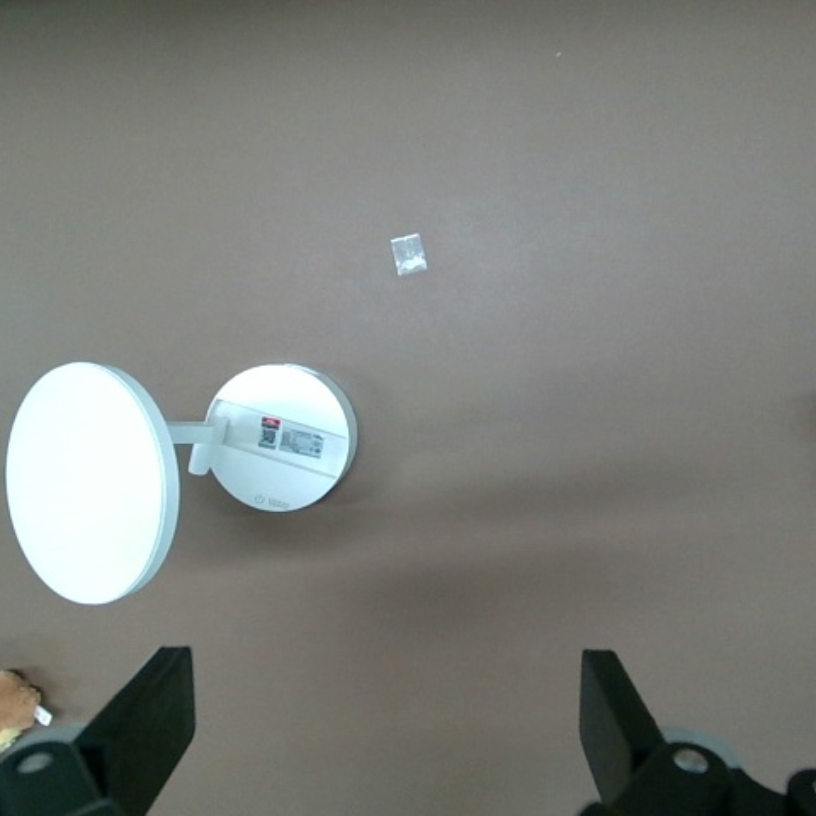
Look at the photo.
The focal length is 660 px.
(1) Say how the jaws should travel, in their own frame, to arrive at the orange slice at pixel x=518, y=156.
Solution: I can't find the orange slice in this picture.
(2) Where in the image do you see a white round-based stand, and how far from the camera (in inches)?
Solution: x=274, y=436, 20.7 inches
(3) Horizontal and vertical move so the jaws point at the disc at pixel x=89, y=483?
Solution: Move 6.0 inches left and 0.6 inches up to align with the disc at pixel x=89, y=483.
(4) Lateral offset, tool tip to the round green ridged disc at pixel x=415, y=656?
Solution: I can't see the round green ridged disc here.
